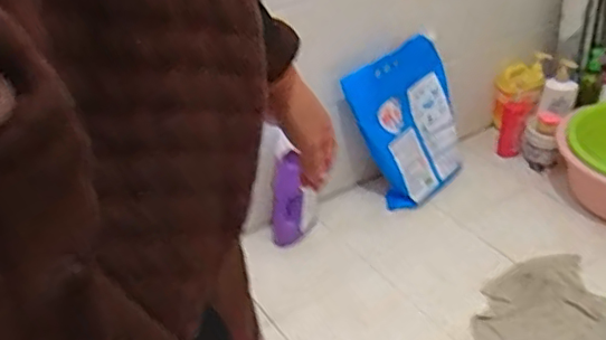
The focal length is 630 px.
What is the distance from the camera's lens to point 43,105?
160 mm

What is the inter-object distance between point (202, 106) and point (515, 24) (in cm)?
179.1

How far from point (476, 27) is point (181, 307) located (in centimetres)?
168.0

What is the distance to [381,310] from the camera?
149.1cm

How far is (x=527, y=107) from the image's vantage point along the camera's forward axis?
1.85 meters

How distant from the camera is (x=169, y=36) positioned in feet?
0.86

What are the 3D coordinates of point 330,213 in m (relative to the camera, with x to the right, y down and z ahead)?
(0.075, 0.118, 1.725)

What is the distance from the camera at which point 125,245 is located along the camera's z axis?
0.865 ft

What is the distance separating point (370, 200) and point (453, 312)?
43.4cm

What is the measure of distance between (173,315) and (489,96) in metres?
1.79

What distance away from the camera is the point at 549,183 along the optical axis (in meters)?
1.82

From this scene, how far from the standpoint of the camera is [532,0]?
1.89 m

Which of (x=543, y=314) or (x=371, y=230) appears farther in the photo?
(x=371, y=230)

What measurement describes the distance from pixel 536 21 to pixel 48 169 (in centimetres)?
197.7

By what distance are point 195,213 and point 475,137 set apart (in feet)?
5.83

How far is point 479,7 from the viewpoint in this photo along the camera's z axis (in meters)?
1.78

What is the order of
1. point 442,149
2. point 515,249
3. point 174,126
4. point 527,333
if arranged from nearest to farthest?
point 174,126 → point 527,333 → point 515,249 → point 442,149

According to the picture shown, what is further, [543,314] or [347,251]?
[347,251]

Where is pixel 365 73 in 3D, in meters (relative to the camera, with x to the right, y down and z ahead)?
(0.163, -0.254, 1.647)

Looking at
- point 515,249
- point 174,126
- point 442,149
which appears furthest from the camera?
point 442,149

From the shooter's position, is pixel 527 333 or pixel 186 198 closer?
pixel 186 198

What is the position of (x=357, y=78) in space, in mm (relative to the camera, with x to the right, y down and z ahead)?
(142, -238, 1639)

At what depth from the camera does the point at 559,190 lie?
1.79m
